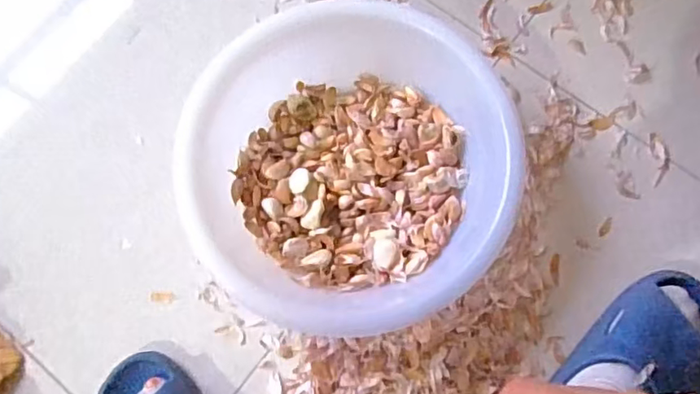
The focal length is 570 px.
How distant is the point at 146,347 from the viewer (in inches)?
23.86

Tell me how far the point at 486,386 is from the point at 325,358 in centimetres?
16.3

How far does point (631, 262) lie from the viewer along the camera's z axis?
60.9 cm

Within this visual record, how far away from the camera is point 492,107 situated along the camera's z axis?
0.559m

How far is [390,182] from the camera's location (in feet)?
2.017

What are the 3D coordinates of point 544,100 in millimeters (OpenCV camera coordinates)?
(225, -112, 646)

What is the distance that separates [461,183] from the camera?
1.974 feet

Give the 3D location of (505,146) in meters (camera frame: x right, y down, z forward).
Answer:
(0.154, -0.051, 0.555)

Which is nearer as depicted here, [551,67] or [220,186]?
[220,186]

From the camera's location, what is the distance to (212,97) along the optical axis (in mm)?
570

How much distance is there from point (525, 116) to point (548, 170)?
2.63 inches

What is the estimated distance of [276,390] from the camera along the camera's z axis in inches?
23.38

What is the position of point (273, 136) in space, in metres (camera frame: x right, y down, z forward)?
(-0.087, -0.069, 0.638)

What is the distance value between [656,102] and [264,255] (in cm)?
47.3

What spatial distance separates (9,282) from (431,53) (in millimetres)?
525

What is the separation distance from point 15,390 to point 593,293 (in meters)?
0.607

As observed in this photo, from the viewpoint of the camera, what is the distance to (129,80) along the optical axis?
0.671 meters

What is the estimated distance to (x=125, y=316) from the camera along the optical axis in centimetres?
61.8

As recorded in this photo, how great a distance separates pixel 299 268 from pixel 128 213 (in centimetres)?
21.1

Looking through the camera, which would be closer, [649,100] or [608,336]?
[608,336]
